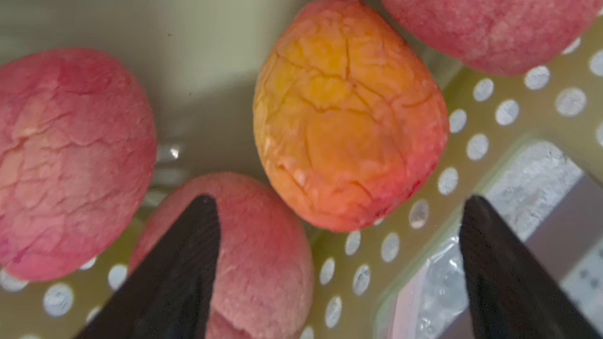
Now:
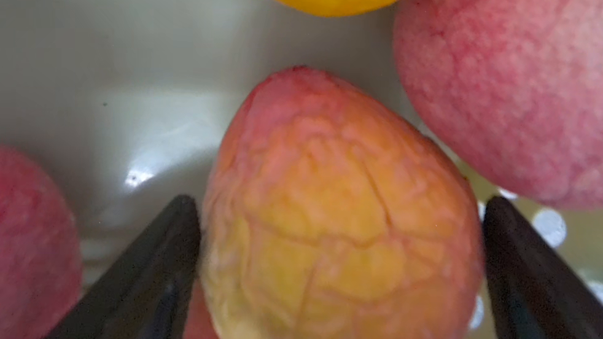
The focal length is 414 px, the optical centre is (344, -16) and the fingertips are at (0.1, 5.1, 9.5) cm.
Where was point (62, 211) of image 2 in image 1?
[144, 96]
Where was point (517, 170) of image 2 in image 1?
[448, 25]
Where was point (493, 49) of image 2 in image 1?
out of view
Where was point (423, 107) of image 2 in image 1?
[389, 0]
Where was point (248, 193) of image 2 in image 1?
[280, 43]
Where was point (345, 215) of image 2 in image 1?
[322, 55]
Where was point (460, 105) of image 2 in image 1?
out of view
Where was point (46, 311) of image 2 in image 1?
[137, 153]
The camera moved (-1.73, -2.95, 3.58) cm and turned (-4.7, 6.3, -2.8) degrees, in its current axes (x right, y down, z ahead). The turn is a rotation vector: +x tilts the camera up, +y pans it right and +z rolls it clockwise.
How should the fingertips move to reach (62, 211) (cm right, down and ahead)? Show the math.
In image 1: (144, 96)
Lens distortion: small
Corrected for the turn = (144, 96) rotated by (4.7, -6.3, 2.8) degrees = (84, 55)
Parallax in y = 55 - 211 = -156 px
Pixels from centre = 55 - (-16) = 71 px
Depth = (focal length * move down - pixels from centre * move ahead) / parallax = (414 * (-2.95) - 71 * 3.58) / (-156) = (-1221.3 - 254.18) / (-156) = -1475.48 / (-156) = 9.5 cm
Right of the camera ≈ -6.5 cm
Down from the camera ≈ 4.8 cm
From the fingertips = (right, down, depth) - fingertips = (-6.5, 4.8, 9.5) - (0.1, 5.1, 9.5) = (-6.6, -0.3, 0.0) cm
Is that point where the fingertips would close? no
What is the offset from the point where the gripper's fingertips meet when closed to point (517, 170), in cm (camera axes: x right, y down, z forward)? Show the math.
In image 1: (448, 25)
Lens distortion: small
Corrected for the turn = (448, 25) rotated by (4.7, -6.3, 2.8) degrees = (399, -6)
Parallax in y = -6 - 170 = -176 px
Pixels from centre = -6 - (-16) = 10 px
Depth = (focal length * move down - pixels from centre * move ahead) / parallax = (414 * (-2.95) - 10 * 3.58) / (-176) = (-1221.3 - 35.8) / (-176) = -1257.1 / (-176) = 7.1 cm
Right of the camera ≈ 3.0 cm
Down from the camera ≈ 3.0 cm
From the fingertips = (right, down, depth) - fingertips = (3.0, 3.0, 7.1) - (0.1, 5.1, 9.5) = (2.9, -2.1, -2.4) cm
Is that point where the fingertips would close? no
